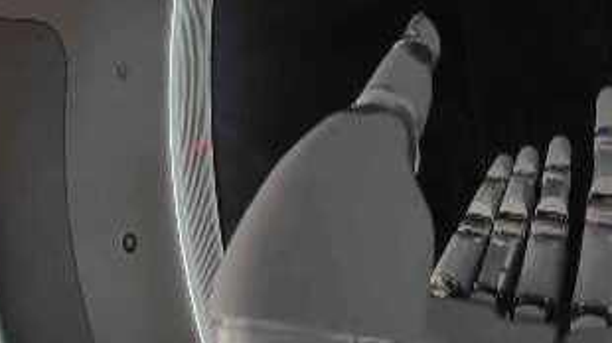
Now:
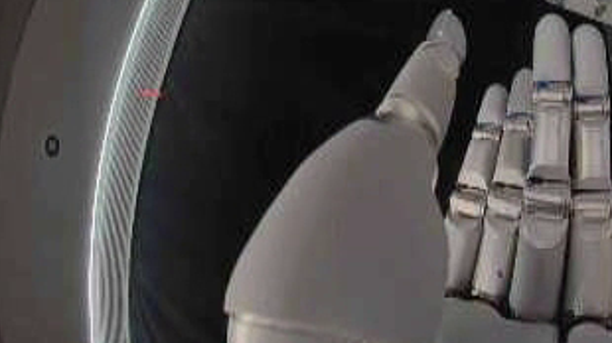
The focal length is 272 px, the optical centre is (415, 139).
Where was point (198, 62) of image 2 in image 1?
[238, 93]
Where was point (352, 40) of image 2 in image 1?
[384, 4]
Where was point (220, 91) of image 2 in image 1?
[268, 111]
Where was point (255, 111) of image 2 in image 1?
[308, 116]
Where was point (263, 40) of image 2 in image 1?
[294, 43]
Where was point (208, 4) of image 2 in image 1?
[229, 34]
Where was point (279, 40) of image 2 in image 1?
[310, 36]
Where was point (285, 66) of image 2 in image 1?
[324, 59]
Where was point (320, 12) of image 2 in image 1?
out of view
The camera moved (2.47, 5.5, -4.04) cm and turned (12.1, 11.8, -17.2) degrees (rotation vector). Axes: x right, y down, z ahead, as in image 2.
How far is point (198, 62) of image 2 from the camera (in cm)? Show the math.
Match in image 1: (238, 93)
Lens distortion: too large to triangulate
Estimated depth ~ 92.3 cm
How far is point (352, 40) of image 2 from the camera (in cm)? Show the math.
Match in image 1: (384, 4)
Lens distortion: too large to triangulate
Estimated depth ~ 77.7 cm
